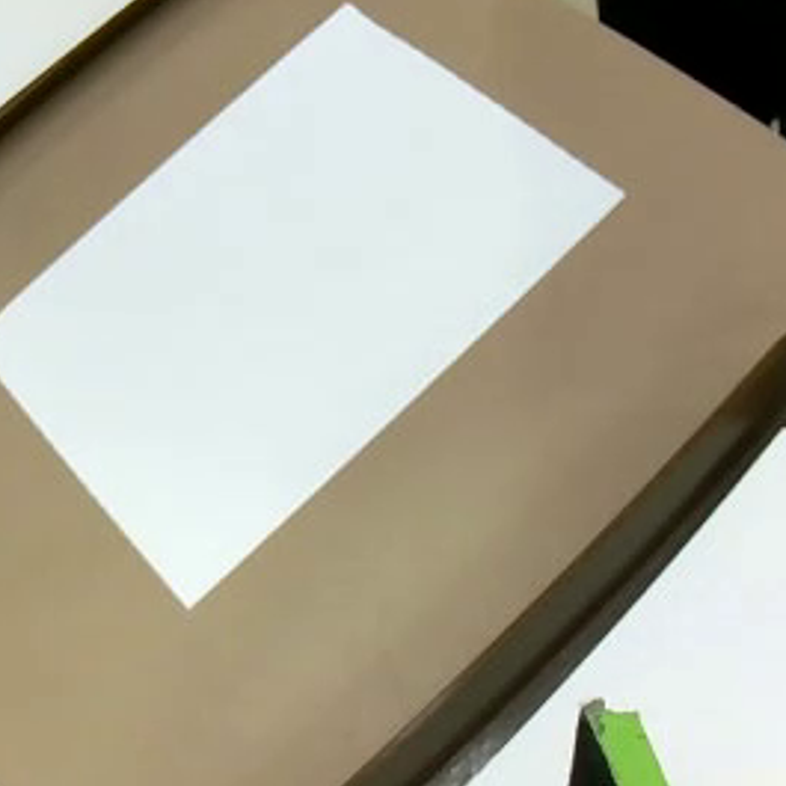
distance from camera to the sheet located at x=277, y=292? In centimeters, please. Leave out the unit. -> 54.3
Tell me the actual length of the sheet located at x=277, y=292. In centimeters, please. Leave out the unit. -> 29.4
